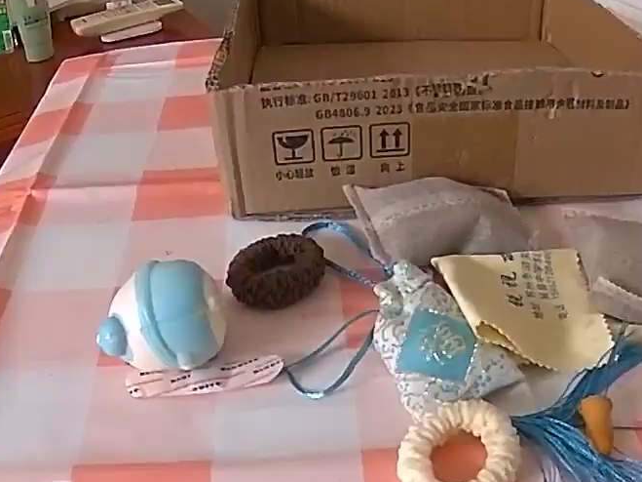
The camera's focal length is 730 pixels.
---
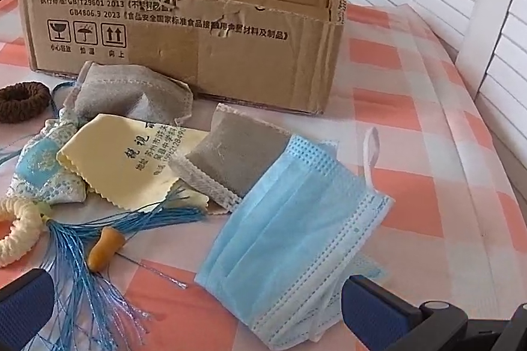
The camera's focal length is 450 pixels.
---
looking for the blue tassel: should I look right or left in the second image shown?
Left.

